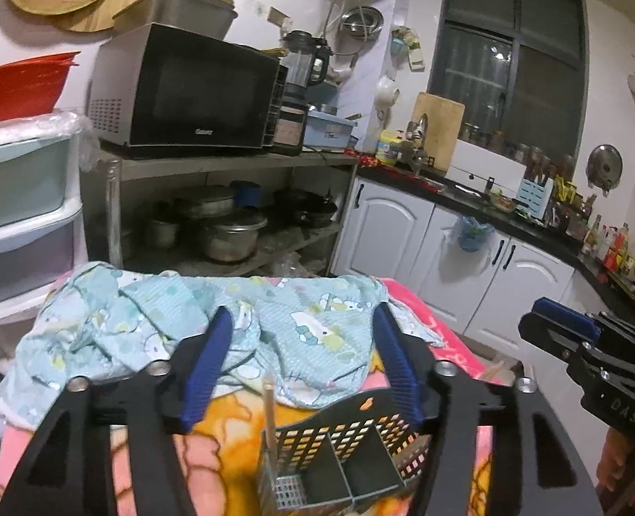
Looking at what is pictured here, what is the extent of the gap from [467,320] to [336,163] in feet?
3.386

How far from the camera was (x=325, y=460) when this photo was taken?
0.726ft

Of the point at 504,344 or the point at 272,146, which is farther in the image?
the point at 504,344

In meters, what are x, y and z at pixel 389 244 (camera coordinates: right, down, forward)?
(0.369, -0.069, 1.447)

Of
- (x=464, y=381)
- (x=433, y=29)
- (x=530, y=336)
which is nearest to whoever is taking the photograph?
(x=464, y=381)

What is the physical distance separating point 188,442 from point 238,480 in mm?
73

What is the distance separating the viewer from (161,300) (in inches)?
15.72

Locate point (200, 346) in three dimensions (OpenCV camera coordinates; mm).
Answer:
(-39, 30, 89)

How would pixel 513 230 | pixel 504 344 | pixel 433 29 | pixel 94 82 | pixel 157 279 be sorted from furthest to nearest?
pixel 433 29
pixel 504 344
pixel 513 230
pixel 94 82
pixel 157 279

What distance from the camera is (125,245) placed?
2.366 feet

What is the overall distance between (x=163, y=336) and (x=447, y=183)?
1735 mm

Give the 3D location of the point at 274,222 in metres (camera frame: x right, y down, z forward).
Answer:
(-0.193, -0.157, 1.282)

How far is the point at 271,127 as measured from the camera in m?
0.783

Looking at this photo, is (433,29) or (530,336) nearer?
(530,336)

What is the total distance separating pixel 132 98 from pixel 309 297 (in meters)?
0.530

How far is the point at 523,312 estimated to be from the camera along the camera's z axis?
118.0 cm

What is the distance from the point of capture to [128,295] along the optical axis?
1.240 feet

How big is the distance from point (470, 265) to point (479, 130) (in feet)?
3.097

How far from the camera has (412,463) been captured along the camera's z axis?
0.796 feet

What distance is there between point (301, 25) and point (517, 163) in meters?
1.488

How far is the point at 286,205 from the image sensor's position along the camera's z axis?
1.356 metres

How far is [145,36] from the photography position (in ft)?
1.147
